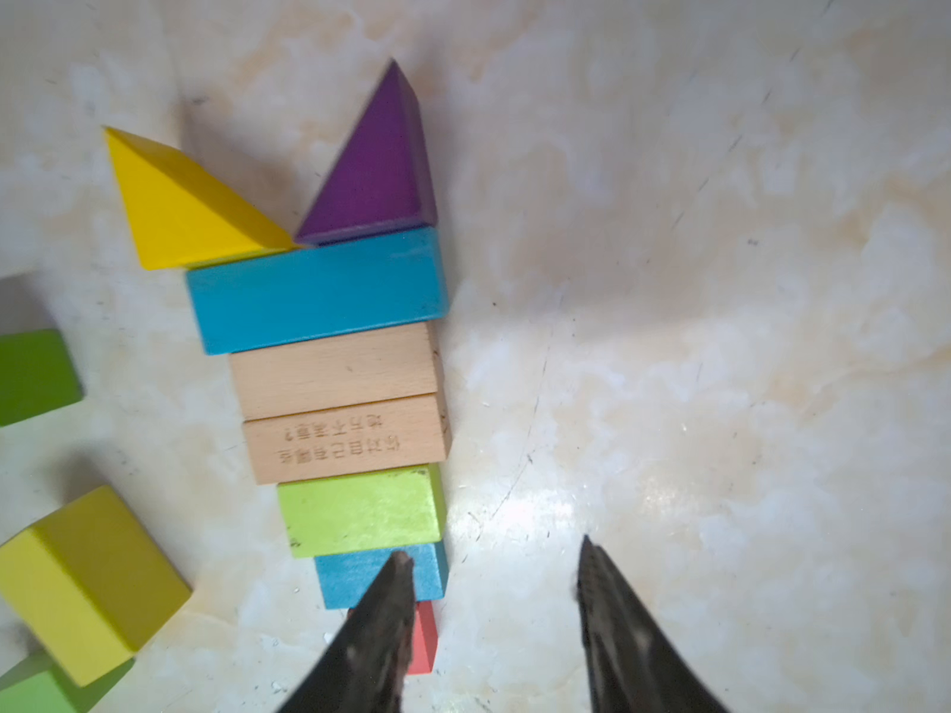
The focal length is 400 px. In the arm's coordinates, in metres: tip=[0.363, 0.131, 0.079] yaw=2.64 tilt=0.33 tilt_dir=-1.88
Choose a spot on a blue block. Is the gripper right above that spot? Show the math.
Blue block: at (372, 283)
Spot straight below the gripper: (508, 454)
Error right in the image ≈ -0.047 m
Error up in the image ≈ 0.063 m
Image right, in the arm's axes = (cos(yaw), sin(yaw)) = (cos(2.64), sin(2.64)) = (-0.877, 0.481)
Image up, in the arm's axes = (-sin(yaw), cos(yaw)) = (-0.481, -0.877)
Move = error right × image right + error up × image up = -0.047 × (-0.877, 0.481) + 0.063 × (-0.481, -0.877) = (0.011, -0.078) m
Target = tip + move = (0.363, 0.131) + (0.011, -0.078) = (0.374, 0.053) m
Distance to move = √(0.011² + (-0.078)²) = 0.079 m
Lined up (within 0.02 m)? 0.079 ≥ 0.02, so no
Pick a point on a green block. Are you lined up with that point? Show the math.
Green block: at (384, 508)
Spot straight below the gripper: (508, 454)
Error right in the image ≈ -0.046 m
Error up in the image ≈ -0.016 m
Image right, in the arm's axes = (cos(yaw), sin(yaw)) = (cos(2.64), sin(2.64)) = (-0.877, 0.481)
Image up, in the arm's axes = (-sin(yaw), cos(yaw)) = (-0.481, -0.877)
Move = error right × image right + error up × image up = -0.046 × (-0.877, 0.481) + (-0.016) × (-0.481, -0.877) = (0.048, -0.008) m
Target = tip + move = (0.363, 0.131) + (0.048, -0.008) = (0.411, 0.123) m
Distance to move = √(0.048² + (-0.008)²) = 0.049 m
Lined up (within 0.02 m)? 0.049 ≥ 0.02, so no
